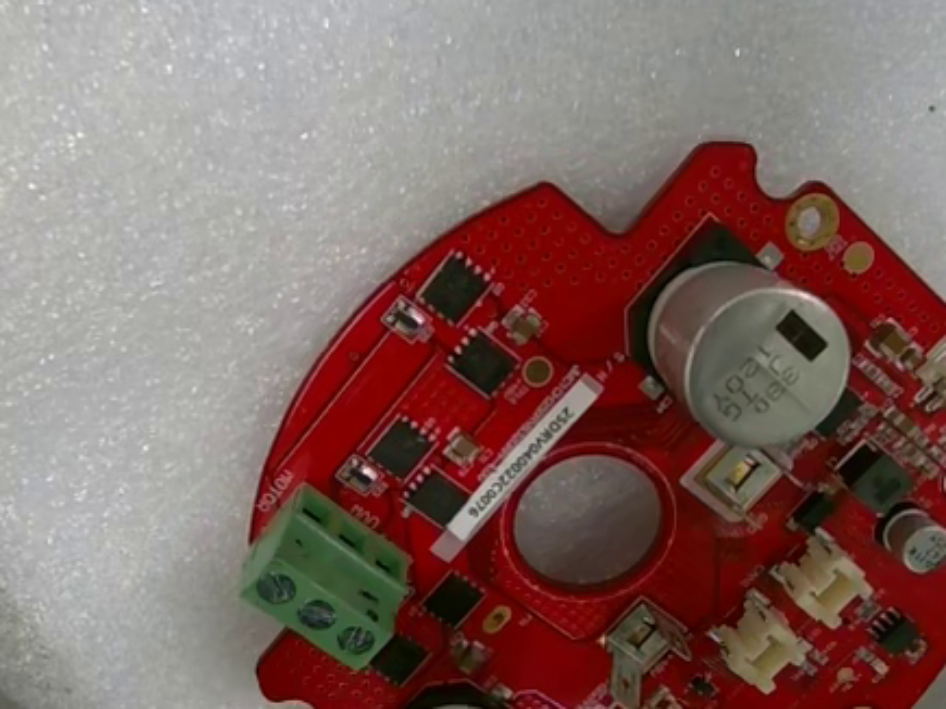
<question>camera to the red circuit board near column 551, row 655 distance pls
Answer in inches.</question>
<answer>approx. 4.3 inches</answer>
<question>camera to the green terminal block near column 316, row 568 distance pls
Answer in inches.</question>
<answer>approx. 3.5 inches</answer>
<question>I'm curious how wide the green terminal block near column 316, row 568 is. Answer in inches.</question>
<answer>approx. 0.7 inches</answer>
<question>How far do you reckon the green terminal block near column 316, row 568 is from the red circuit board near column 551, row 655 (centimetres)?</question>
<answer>approx. 3.6 centimetres</answer>
